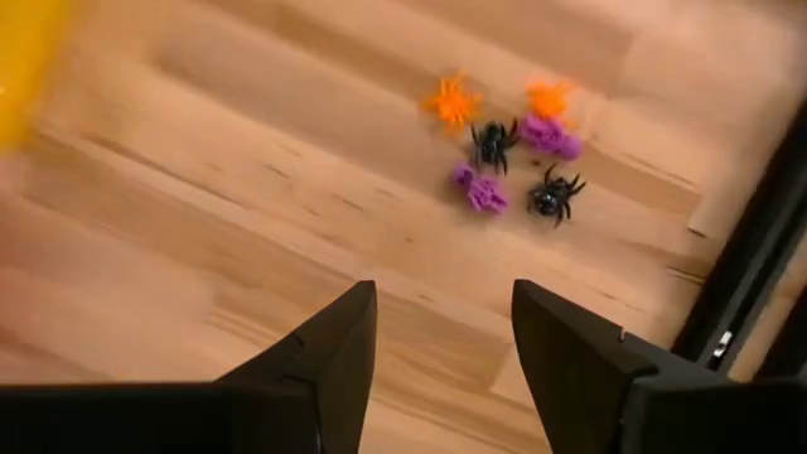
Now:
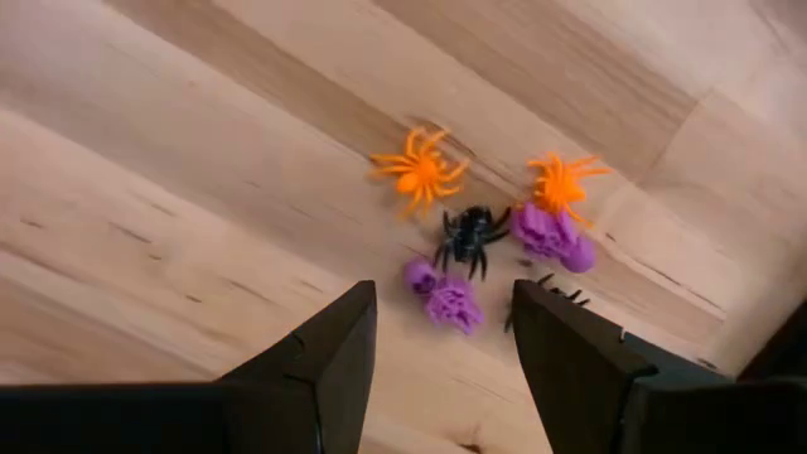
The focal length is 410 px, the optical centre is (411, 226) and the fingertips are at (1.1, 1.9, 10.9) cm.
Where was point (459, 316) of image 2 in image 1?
[493, 199]
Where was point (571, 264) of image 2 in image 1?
[565, 153]
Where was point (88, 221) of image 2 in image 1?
[249, 164]
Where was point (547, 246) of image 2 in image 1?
[545, 141]
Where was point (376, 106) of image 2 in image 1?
[418, 66]
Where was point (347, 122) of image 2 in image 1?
[401, 78]
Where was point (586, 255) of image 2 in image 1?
[575, 145]
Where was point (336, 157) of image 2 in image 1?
[397, 102]
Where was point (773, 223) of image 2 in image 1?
[718, 114]
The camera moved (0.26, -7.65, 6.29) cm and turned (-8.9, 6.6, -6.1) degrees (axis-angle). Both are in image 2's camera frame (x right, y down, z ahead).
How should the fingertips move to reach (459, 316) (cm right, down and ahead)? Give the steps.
Same point in image 1: (493, 199)
Lens distortion: small
Without the rotation = (493, 199) rotated by (8.9, -6.6, 6.1) degrees = (452, 141)
Parallax in y = 141 - 316 = -175 px
Pixels from centre = 141 - 226 = -85 px
Depth = (focal length * move down - pixels from centre * move ahead) / parallax = (410 * (-7.65) - (-85) * 6.29) / (-175) = (-3136.5 - (-534.65)) / (-175) = -2601.85 / (-175) = 14.9 cm
Right of the camera = (x - centre x) * depth / focal length = (459 - 411) * 14.9 / 410 = 1.7 cm
Down from the camera = (y - centre y) * depth / focal length = (316 - 226) * 14.9 / 410 = 3.3 cm
From the fingertips = (right, down, depth) - fingertips = (1.7, 3.3, 14.9) - (1.1, 1.9, 10.9) = (0.6, 1.4, 4.0) cm
Between the fingers? no
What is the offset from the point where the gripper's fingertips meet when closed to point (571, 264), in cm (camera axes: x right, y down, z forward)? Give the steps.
Same point in image 1: (565, 153)
Lens distortion: small
Without the rotation = (565, 153) rotated by (8.9, -6.6, 6.1) degrees = (528, 104)
Parallax in y = 104 - 264 = -160 px
Pixels from centre = 104 - 226 = -122 px
Depth = (focal length * move down - pixels from centre * move ahead) / parallax = (410 * (-7.65) - (-122) * 6.29) / (-160) = (-3136.5 - (-767.38)) / (-160) = -2369.12 / (-160) = 14.8 cm
Right of the camera = (x - centre x) * depth / focal length = (571 - 411) * 14.8 / 410 = 5.8 cm
Down from the camera = (y - centre y) * depth / focal length = (264 - 226) * 14.8 / 410 = 1.4 cm
From the fingertips = (right, down, depth) - fingertips = (5.8, 1.4, 14.8) - (1.1, 1.9, 10.9) = (4.7, -0.5, 3.9) cm
Between the fingers? no
